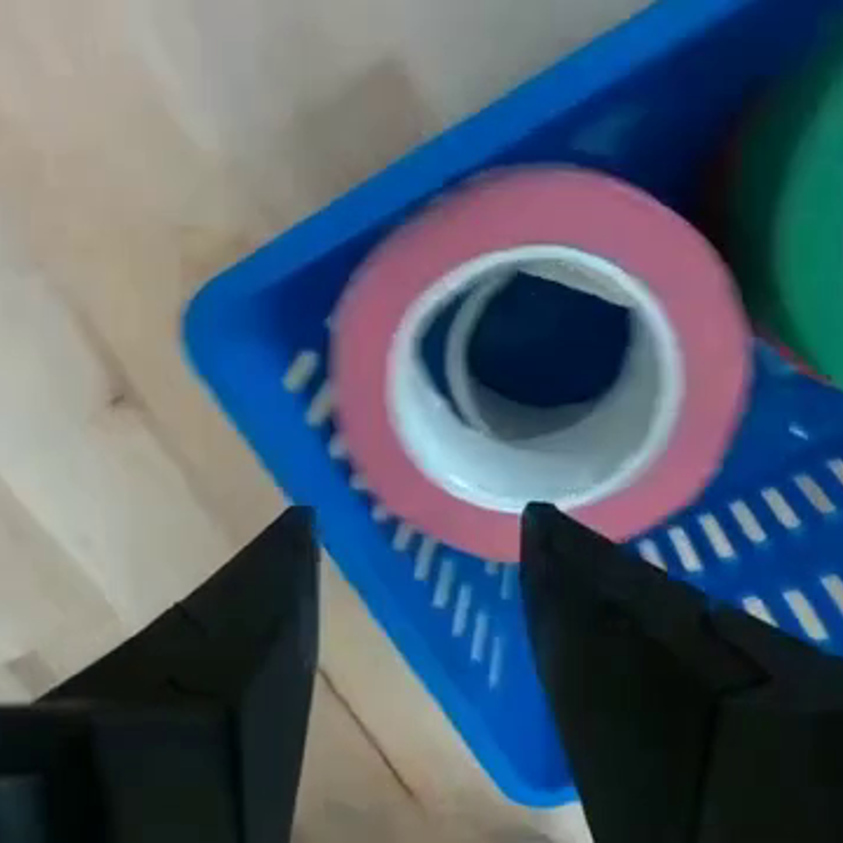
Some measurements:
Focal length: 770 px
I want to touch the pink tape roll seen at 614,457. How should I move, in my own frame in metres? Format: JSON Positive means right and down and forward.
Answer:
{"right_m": 0.03, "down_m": 0.00, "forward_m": 0.02}
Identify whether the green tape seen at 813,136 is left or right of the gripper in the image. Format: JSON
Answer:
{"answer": "right"}
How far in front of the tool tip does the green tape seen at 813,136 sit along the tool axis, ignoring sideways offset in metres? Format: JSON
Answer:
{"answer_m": 0.01}
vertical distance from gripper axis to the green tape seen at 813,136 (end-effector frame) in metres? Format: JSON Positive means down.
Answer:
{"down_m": -0.06}
